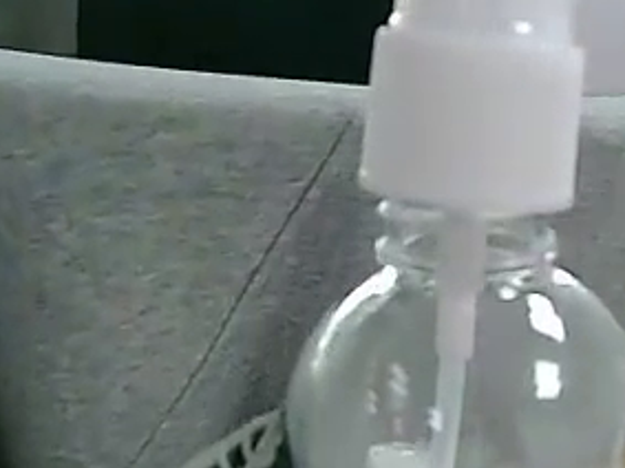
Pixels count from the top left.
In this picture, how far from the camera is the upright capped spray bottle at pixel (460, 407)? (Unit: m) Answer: 0.104 metres
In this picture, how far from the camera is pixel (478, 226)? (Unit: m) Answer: 0.104 metres
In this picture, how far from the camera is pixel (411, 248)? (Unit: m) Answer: 0.109 metres
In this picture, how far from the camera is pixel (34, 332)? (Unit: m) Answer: 0.458 metres
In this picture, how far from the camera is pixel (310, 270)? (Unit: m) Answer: 0.440 metres
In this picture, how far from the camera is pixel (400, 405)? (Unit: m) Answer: 0.106 metres
